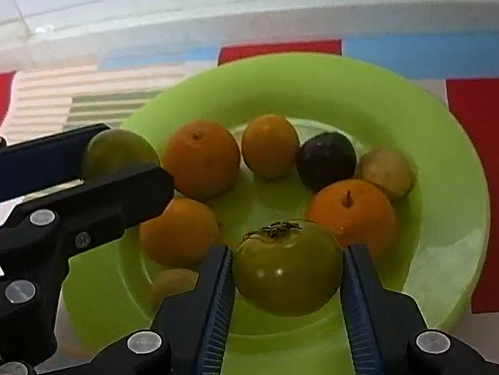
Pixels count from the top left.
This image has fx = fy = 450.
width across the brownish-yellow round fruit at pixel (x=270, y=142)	30 mm
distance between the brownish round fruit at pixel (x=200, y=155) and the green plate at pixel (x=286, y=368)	110 mm
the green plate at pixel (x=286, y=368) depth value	165 mm
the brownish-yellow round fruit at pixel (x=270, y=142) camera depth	229 mm
